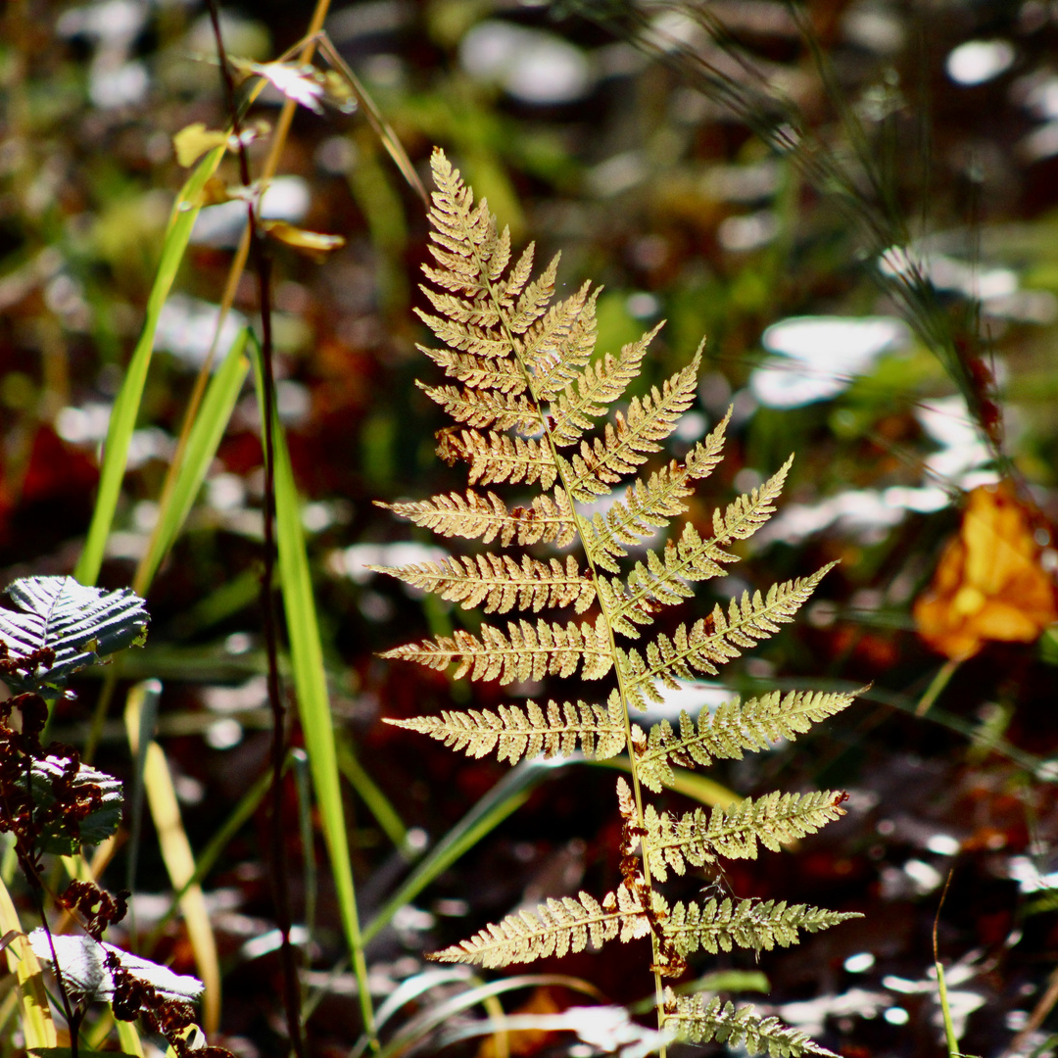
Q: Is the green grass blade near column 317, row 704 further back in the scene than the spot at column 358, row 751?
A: nope
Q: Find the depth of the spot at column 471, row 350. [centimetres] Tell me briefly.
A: Looks like 42.6 cm.
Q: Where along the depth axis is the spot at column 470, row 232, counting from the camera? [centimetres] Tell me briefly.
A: Looks like 42.0 cm.
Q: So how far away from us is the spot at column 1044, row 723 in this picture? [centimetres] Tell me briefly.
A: Looks like 76.4 cm.
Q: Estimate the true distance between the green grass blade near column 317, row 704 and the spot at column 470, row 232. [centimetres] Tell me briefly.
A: Approximately 16.8 cm.
